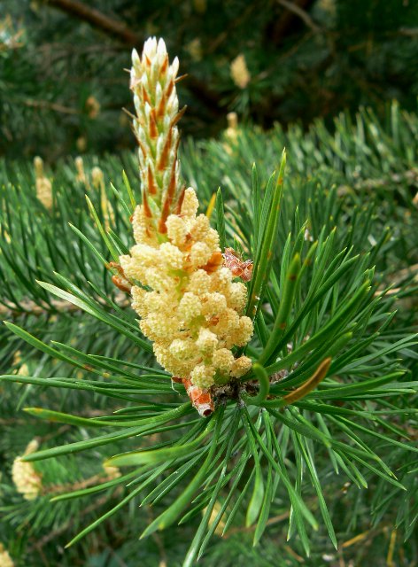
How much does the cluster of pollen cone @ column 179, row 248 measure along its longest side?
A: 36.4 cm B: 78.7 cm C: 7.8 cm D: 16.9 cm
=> C: 7.8 cm
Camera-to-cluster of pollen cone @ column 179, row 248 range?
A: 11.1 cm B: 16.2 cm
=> B: 16.2 cm
